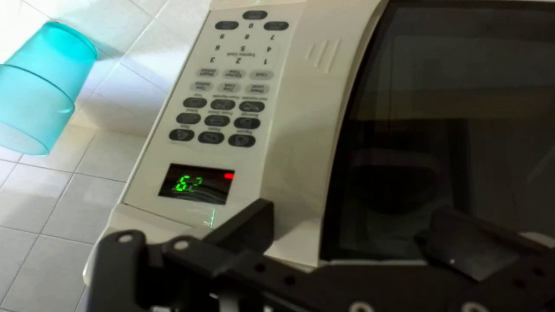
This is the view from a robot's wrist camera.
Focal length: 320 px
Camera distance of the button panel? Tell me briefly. It's about 19.2 centimeters away.
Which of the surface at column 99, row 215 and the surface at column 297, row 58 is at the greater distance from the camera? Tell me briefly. Probably the surface at column 99, row 215.
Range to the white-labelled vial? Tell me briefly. This image doesn't seem to have a white-labelled vial in it.
